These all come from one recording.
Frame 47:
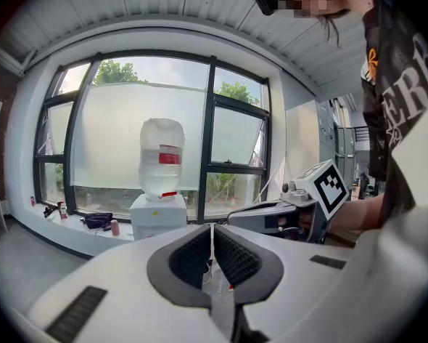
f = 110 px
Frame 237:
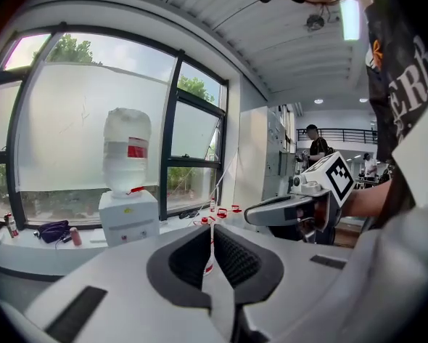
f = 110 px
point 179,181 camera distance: 55 inches
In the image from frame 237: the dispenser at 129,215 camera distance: 17 inches
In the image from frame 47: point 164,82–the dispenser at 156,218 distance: 58 inches
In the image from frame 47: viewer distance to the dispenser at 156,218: 20 inches
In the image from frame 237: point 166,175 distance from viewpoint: 45 inches
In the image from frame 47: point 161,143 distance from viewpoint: 21 inches
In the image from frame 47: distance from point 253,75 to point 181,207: 82 inches
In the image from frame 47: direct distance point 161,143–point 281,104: 62 inches
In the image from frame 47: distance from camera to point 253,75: 54 inches
